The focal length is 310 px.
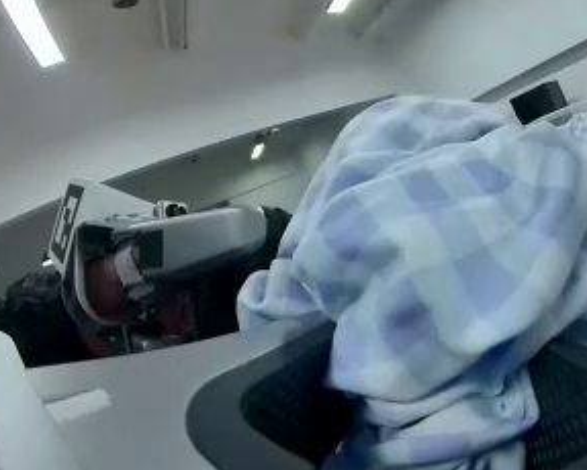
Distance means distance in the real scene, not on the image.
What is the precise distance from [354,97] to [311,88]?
0.626 meters

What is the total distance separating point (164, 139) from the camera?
3359 mm

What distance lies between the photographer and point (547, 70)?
6.864 ft

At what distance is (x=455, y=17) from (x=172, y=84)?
133.56 inches

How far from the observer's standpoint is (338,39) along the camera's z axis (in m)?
3.887

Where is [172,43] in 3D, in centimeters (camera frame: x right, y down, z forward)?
(-153.8, -202.7, 331.2)

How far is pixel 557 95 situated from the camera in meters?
1.883

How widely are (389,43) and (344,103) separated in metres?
1.326

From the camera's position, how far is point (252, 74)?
3.596 m

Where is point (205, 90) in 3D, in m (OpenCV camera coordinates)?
(-1.081, -1.543, 3.462)

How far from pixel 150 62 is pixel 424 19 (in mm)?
3397

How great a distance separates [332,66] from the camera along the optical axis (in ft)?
12.679

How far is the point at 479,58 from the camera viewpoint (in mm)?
2709

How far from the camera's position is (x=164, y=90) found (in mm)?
3346

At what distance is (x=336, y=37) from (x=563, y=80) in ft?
10.337

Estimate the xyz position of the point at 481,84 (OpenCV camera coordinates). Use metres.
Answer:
(2.131, -1.760, 2.879)

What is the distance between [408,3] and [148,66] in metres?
3.347

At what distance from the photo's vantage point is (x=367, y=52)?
13.142ft
